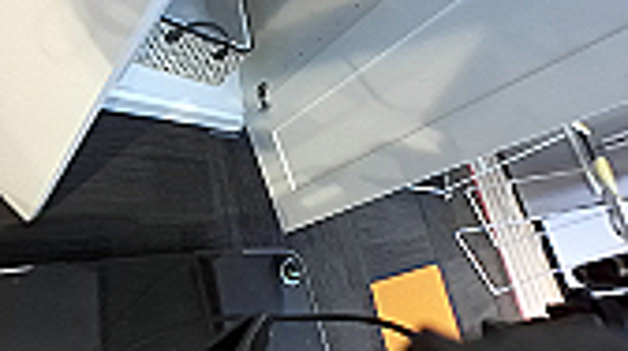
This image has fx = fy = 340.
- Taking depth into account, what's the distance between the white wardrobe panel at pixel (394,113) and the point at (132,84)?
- That's roughly 65.8 centimeters.
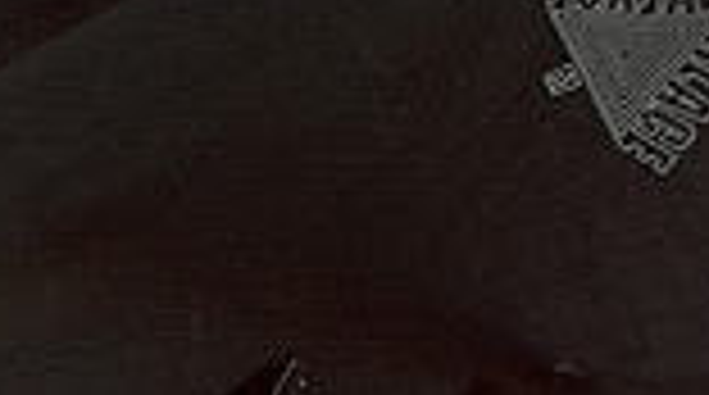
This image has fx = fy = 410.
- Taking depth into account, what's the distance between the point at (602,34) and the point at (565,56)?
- That's roughly 1.4 centimeters.
